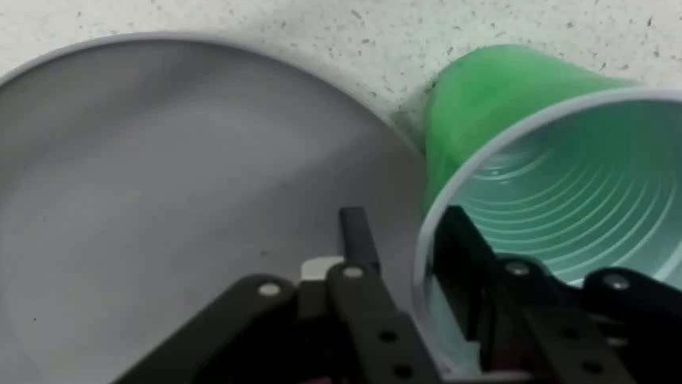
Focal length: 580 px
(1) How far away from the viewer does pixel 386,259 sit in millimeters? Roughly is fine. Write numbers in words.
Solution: Two hundred seventy-nine millimetres.
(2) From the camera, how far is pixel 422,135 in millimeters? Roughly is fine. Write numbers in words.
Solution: Two hundred fifty-four millimetres.
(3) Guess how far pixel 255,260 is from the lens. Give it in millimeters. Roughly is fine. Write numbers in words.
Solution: Two hundred seventy-nine millimetres.
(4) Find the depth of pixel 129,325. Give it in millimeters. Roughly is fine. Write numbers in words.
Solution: Two hundred ninety-six millimetres.
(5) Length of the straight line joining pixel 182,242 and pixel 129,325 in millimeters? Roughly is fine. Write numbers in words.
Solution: Sixty millimetres.
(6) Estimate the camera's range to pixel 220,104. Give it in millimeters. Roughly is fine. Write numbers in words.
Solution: Two hundred forty-five millimetres.
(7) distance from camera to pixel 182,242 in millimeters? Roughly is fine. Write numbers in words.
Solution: Two hundred seventy-five millimetres.
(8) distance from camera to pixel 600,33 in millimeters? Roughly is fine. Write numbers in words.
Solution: Two hundred thirty-eight millimetres.
